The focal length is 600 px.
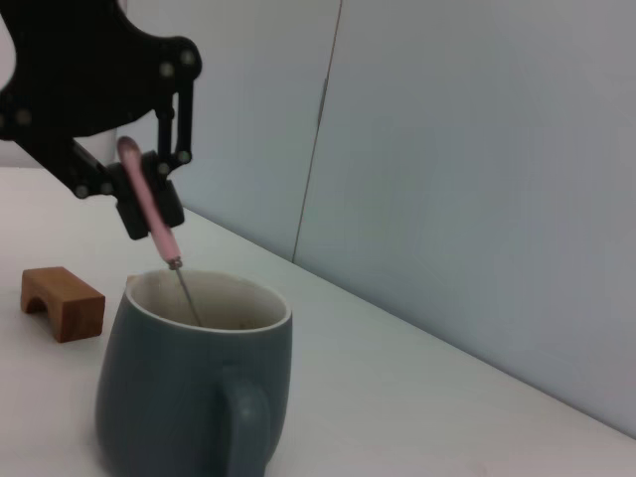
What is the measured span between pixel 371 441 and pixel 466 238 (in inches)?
8.94

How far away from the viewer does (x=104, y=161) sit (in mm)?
927

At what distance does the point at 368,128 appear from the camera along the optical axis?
1.947 ft

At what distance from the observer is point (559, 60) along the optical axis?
1.511 feet

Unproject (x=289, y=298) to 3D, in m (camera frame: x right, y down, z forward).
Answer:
(-0.033, 0.055, 0.562)

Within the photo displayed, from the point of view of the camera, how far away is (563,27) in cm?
45.7

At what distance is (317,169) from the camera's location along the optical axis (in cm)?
64.5

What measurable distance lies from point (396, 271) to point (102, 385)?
0.346m

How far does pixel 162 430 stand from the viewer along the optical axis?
25.9 centimetres

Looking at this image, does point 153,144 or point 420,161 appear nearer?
point 420,161

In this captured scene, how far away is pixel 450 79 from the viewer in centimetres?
52.6

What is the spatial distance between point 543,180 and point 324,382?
0.233 m

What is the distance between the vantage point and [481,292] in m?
0.520

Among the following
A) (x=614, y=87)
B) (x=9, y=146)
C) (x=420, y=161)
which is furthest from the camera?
(x=9, y=146)

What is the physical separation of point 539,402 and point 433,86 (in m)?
0.279

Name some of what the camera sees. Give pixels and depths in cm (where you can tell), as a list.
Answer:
- pink spoon [152, 211]
- cup [194, 382]: 25.6 cm

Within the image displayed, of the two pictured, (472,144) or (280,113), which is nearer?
(472,144)

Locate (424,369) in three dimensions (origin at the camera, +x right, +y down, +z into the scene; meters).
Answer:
(0.079, 0.102, 0.475)
